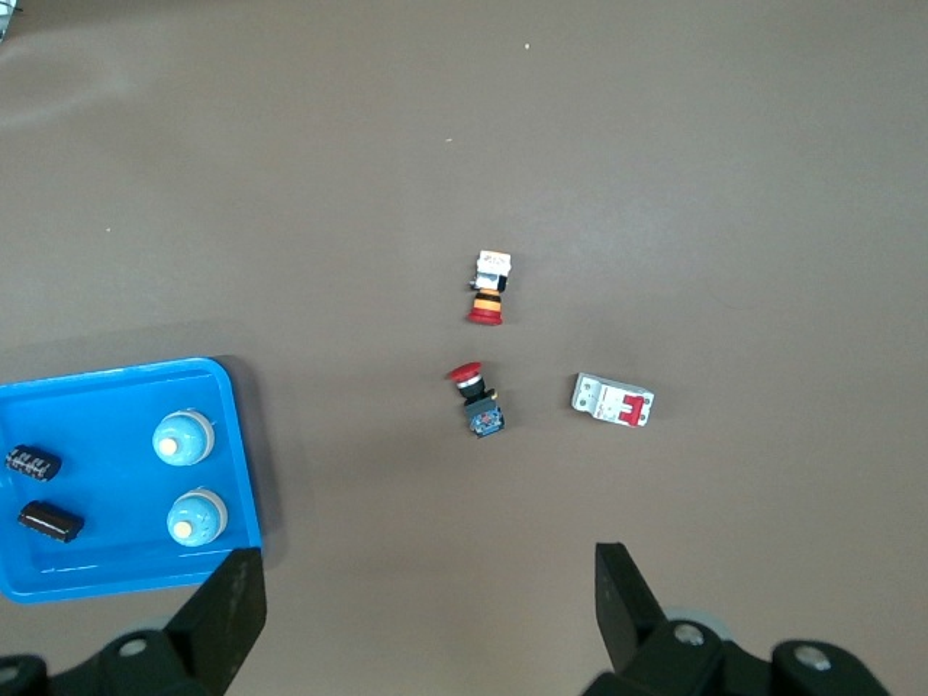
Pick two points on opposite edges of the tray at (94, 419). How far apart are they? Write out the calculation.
True span ~ 26.2 cm
Edges: (103, 372), (134, 590)
Span in pixels = sqrt((134 - 103)**2 + (590 - 372)**2) = 220 px
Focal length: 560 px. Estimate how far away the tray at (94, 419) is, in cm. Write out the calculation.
Depth = focal length * true span / span in pixels = 560 * 26.2 / 220 = 66.7 cm
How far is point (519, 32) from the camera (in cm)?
59.4
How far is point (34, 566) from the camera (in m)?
0.691
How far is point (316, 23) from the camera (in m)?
0.604
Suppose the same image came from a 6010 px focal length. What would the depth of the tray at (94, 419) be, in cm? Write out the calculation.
Depth = focal length * true span / span in pixels = 6010 * 26.2 / 220 = 715.7 cm
